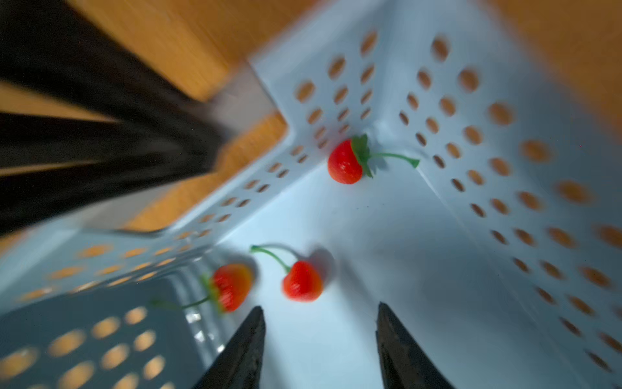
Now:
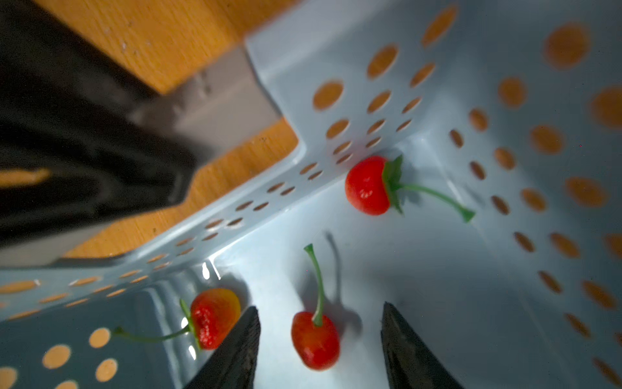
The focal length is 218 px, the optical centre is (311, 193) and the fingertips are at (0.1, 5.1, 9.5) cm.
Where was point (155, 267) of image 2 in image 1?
[181, 247]
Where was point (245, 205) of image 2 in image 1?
[251, 184]
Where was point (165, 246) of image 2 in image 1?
[192, 222]
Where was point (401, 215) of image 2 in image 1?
[372, 180]
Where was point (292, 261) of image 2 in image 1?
[291, 234]
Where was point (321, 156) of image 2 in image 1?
[306, 139]
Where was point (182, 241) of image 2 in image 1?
[205, 218]
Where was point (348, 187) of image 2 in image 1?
[330, 165]
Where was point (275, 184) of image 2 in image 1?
[273, 164]
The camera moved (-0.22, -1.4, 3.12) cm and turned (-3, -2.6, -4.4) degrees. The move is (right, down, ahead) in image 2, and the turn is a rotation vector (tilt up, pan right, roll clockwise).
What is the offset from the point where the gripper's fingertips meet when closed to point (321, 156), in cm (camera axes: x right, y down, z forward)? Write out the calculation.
Match in image 1: (306, 139)
Lens distortion: small, but non-square pixels can throw off triangulation
Depth by eye ≈ 8.2 cm
Right of the camera = (x - centre x) · depth / focal length = (321 - 311) · 8.2 / 218 = 0.4 cm
Down from the camera = (y - centre y) · depth / focal length = (156 - 193) · 8.2 / 218 = -1.4 cm
Offset = (right, down, depth) - fingertips = (0.4, -1.4, 8.2) - (0.1, 5.1, 9.5) = (0.3, -6.5, -1.3) cm
Between the fingers? no
